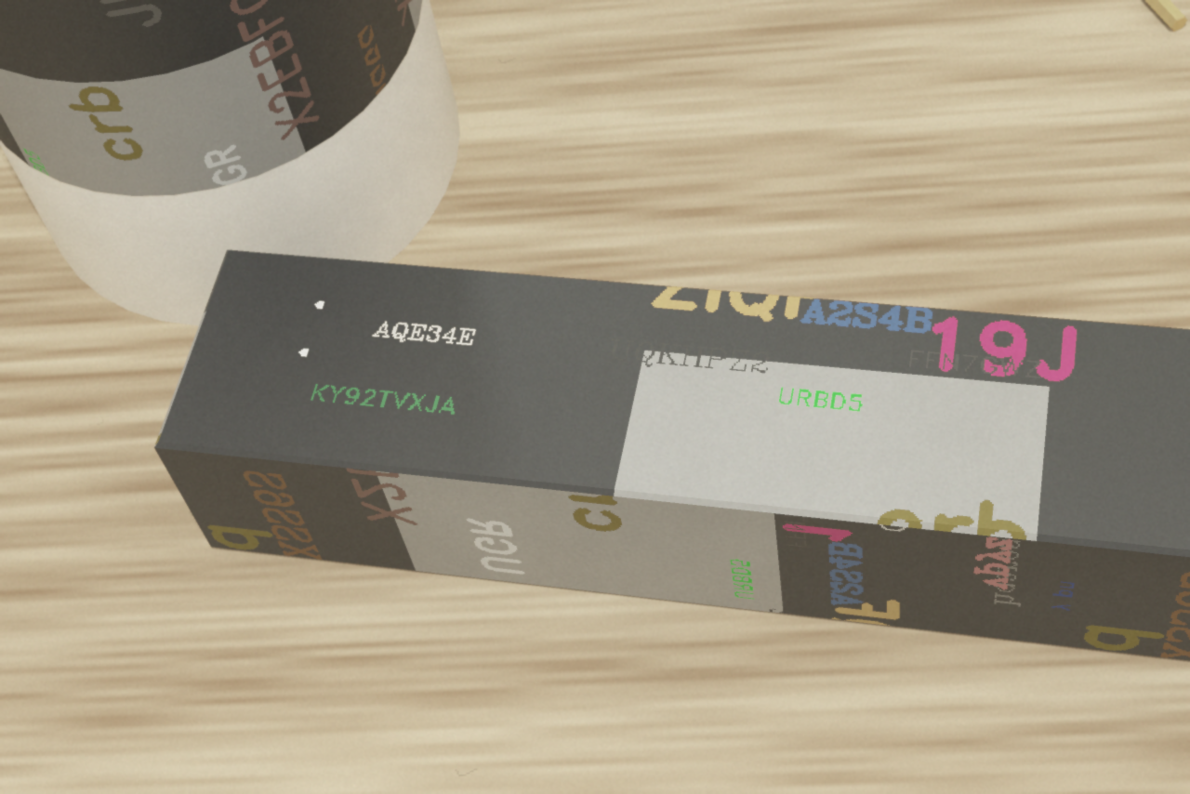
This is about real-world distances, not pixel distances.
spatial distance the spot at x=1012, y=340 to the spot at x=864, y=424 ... 0.03 m
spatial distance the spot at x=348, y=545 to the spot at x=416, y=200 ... 0.08 m
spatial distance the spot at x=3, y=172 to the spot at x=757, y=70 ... 0.16 m
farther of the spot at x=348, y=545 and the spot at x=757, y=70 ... The spot at x=757, y=70
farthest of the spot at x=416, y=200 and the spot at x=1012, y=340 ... The spot at x=416, y=200
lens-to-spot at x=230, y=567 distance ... 0.36 m
